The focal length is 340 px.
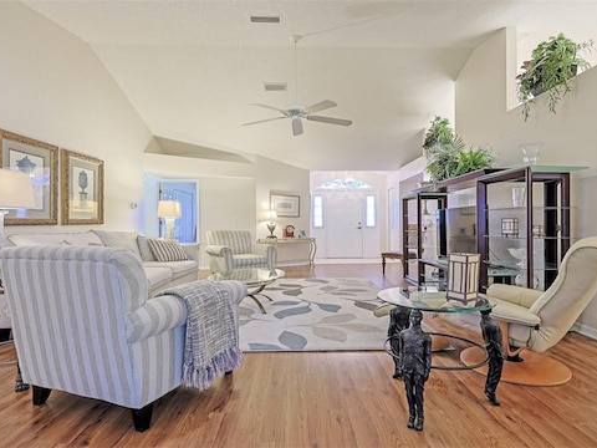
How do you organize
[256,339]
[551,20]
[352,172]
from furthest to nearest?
[352,172] > [551,20] > [256,339]

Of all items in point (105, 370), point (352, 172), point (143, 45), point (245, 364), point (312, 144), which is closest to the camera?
point (105, 370)

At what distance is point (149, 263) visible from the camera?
451 cm

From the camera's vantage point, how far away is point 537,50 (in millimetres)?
3165

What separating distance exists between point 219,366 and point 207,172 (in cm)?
547

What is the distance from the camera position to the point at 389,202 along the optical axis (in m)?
9.64

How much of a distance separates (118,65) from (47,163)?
6.31 feet

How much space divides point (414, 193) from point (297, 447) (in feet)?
13.5

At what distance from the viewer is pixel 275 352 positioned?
2.69 meters

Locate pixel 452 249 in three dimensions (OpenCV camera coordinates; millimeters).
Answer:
(2072, 342, 4556)

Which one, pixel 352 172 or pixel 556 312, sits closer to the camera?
pixel 556 312

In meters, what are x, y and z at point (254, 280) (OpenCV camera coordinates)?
(-0.44, 0.57, 3.44)

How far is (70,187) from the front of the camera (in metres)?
4.47

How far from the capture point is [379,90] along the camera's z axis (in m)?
5.42

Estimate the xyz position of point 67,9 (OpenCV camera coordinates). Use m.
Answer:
(-2.49, -2.32, 3.77)

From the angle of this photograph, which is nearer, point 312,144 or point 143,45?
point 143,45

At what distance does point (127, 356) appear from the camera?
1.61m

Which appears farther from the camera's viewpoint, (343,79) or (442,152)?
(343,79)

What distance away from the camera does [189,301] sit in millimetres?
1790

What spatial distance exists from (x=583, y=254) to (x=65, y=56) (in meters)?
5.55

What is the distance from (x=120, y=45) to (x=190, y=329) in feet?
14.9

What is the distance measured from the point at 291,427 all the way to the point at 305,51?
4.49m

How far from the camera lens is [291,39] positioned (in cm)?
432
